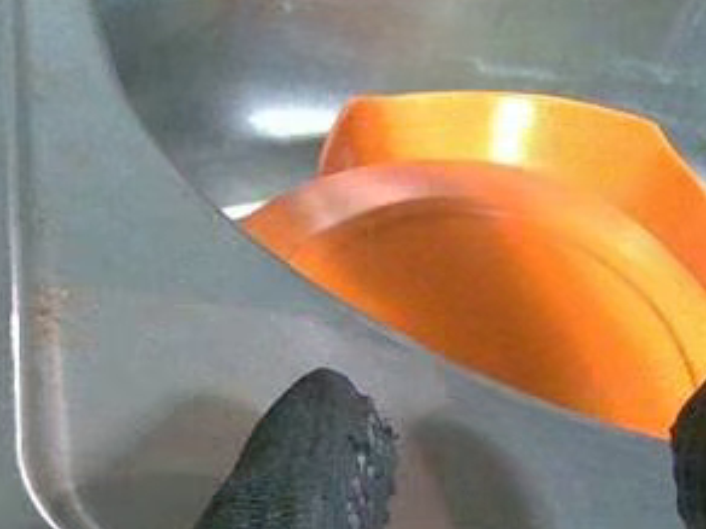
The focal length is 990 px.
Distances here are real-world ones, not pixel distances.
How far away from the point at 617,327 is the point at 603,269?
32 millimetres

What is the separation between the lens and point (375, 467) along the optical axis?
9.3 cm

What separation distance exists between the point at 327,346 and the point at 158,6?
305mm

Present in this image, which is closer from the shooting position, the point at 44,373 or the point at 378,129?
the point at 44,373

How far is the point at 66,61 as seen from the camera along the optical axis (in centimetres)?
17.6

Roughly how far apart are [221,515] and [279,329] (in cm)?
6.0

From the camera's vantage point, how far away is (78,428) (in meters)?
0.113

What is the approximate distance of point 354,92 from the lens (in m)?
0.496

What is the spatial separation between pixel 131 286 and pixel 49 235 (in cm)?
1.4

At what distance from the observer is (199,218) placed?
0.151m

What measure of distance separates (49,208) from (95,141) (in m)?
0.020

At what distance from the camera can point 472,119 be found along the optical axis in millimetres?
429

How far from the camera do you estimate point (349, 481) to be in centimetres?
8.5

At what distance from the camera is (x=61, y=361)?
0.120 meters

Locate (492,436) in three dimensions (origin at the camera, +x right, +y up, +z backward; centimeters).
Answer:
(1.9, -2.4, -13.0)

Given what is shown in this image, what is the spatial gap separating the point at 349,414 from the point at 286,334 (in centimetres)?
4.2

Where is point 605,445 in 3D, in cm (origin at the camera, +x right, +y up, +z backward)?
(3.6, -2.6, -13.5)

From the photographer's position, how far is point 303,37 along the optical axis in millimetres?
470

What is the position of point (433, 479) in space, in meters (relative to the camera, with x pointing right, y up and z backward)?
(0.010, -0.027, -0.121)

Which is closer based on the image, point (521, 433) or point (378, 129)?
point (521, 433)
